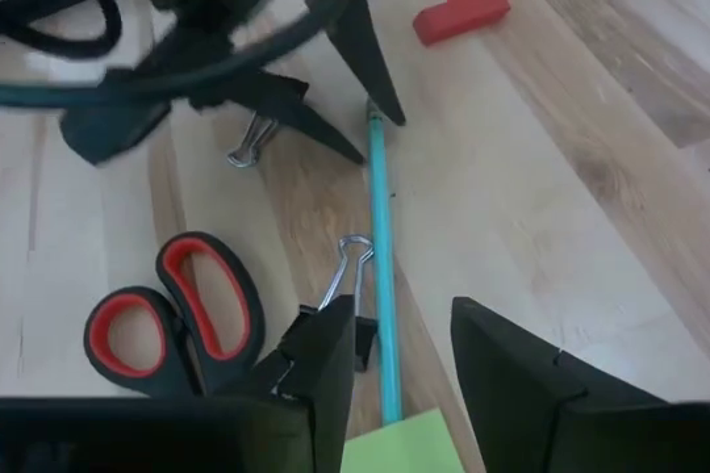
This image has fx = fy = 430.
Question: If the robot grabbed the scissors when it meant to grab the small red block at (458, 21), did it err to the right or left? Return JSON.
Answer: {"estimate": "left"}

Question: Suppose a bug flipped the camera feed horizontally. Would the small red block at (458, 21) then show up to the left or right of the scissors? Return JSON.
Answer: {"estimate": "left"}

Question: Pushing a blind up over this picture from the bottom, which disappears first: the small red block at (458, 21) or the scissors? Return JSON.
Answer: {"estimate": "the scissors"}

